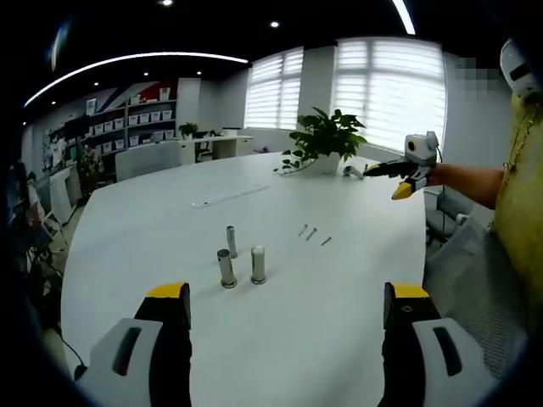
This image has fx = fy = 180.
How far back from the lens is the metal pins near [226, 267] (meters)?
0.238 meters.
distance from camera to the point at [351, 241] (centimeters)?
39.5 centimeters.
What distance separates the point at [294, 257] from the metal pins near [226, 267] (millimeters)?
144 millimeters.
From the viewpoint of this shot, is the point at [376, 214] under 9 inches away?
No.
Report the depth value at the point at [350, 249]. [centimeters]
36.6 centimeters.
